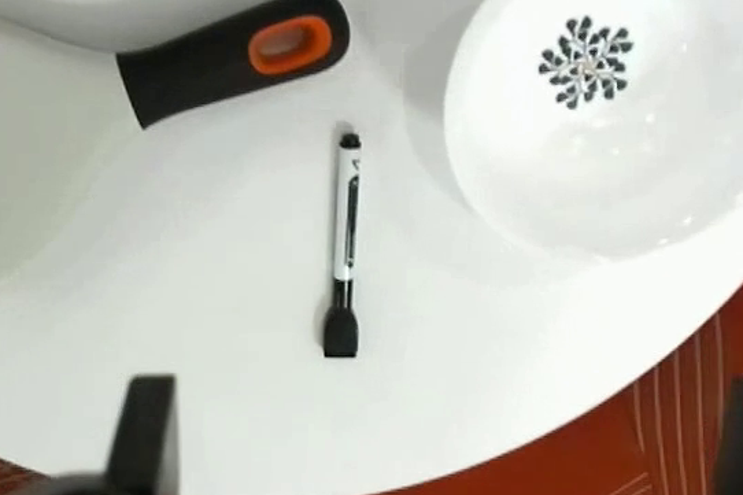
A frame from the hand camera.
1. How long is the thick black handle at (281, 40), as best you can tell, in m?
close to 0.101 meters
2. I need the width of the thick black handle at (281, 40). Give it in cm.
Around 3.2 centimeters across.
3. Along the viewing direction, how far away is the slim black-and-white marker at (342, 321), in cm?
The slim black-and-white marker at (342, 321) sits about 52.5 centimeters away.
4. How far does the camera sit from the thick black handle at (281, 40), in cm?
44.3 centimeters, roughly.
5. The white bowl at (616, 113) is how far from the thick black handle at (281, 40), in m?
I'd say 0.164 meters.
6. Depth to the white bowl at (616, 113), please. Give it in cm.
Somewhere near 47.5 centimeters.
